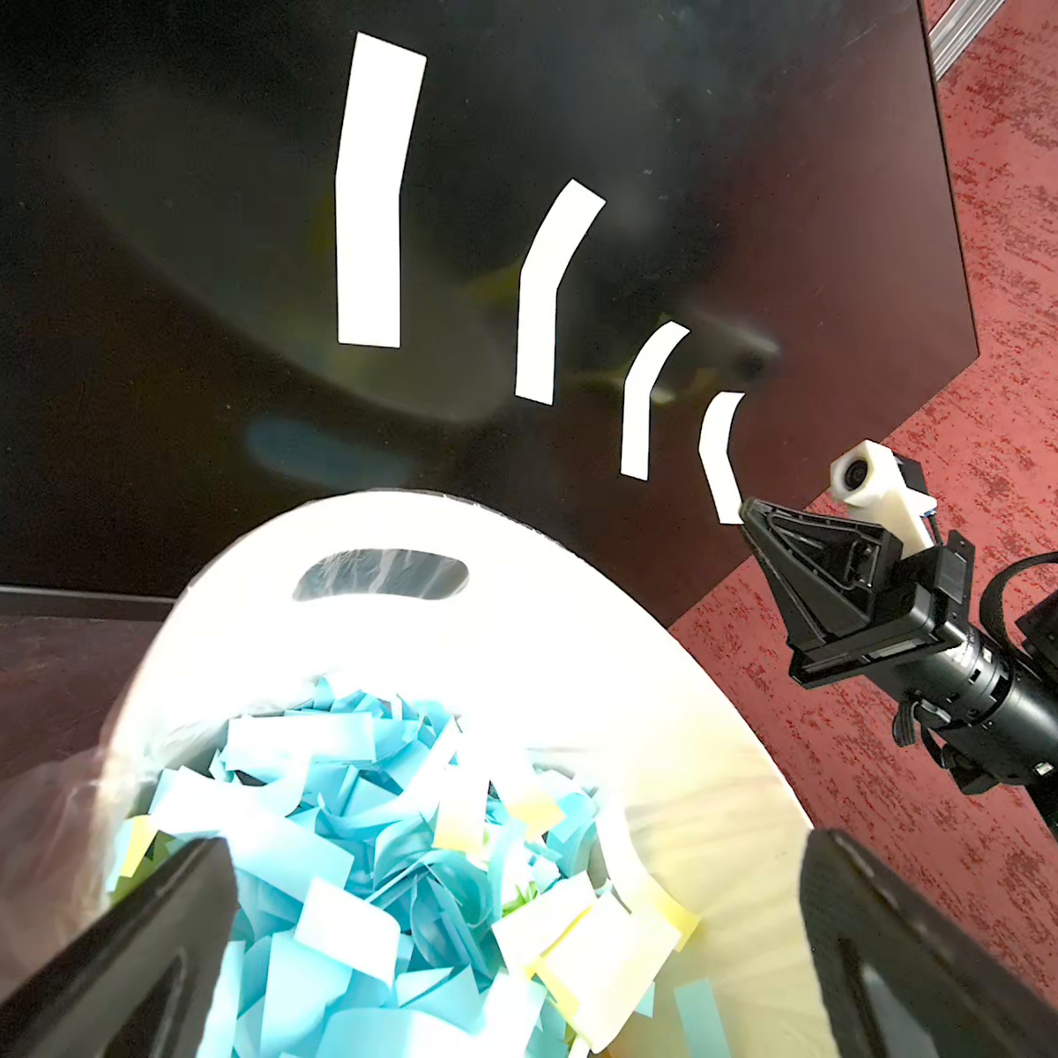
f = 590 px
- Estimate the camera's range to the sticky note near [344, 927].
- Approximately 0.186 m.
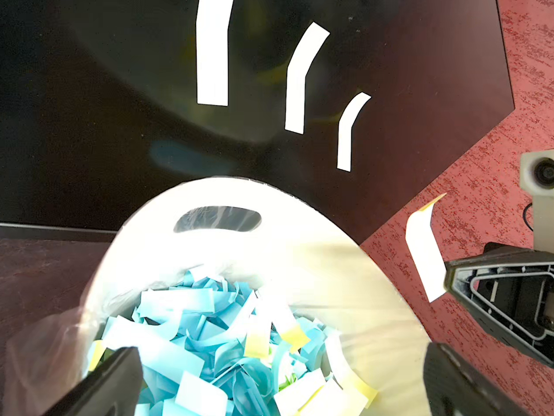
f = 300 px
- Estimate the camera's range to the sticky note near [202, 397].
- Approximately 0.185 m.
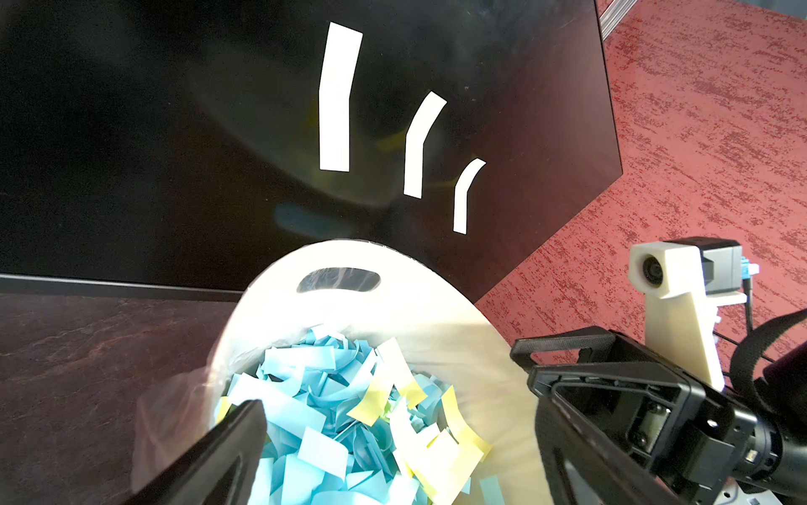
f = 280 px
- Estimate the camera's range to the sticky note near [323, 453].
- Approximately 0.183 m.
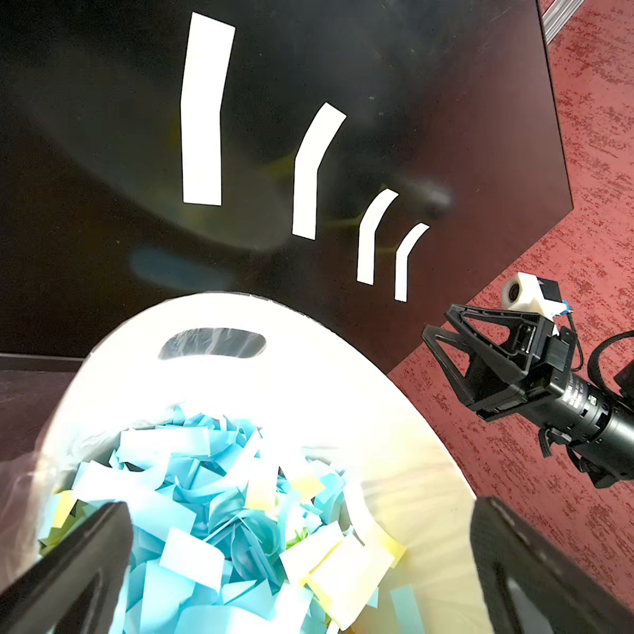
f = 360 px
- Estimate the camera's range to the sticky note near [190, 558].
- Approximately 0.184 m.
